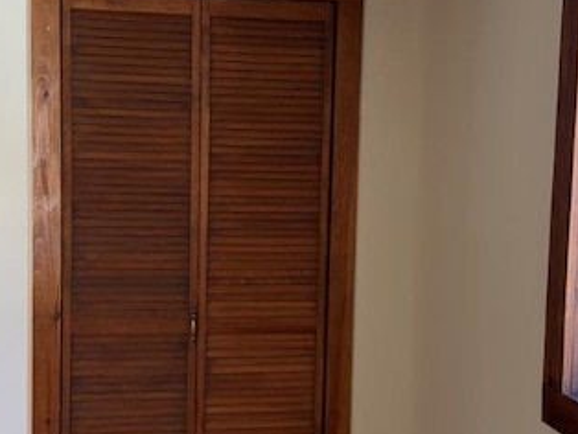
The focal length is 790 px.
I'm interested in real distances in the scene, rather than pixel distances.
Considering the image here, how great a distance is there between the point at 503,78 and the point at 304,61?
849 millimetres

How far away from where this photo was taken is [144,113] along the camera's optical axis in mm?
2632

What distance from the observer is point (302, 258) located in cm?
274

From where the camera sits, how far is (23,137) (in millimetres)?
2586

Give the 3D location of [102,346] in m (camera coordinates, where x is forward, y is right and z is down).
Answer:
(2.66, -0.63, 0.44)

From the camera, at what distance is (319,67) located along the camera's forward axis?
8.90 feet

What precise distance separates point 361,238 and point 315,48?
2.19ft

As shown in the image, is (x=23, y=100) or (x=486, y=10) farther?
(x=23, y=100)

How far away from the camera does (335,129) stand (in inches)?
107

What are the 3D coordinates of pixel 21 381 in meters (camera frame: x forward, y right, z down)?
(2.62, -0.89, 0.55)

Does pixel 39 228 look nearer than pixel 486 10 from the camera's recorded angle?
No

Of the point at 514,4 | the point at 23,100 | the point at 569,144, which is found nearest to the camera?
the point at 569,144

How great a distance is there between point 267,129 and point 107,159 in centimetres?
54

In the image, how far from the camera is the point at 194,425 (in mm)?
2703

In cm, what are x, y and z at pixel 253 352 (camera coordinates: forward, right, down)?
(273, -12, 47)

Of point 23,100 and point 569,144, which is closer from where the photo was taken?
point 569,144

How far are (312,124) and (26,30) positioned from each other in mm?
973

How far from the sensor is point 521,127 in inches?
75.5

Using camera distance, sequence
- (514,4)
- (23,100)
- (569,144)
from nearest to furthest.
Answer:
(569,144)
(514,4)
(23,100)

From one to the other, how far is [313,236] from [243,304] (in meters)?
0.34

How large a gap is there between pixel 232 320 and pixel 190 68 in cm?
86

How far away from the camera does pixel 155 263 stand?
2665 mm

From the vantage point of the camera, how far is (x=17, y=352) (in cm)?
262
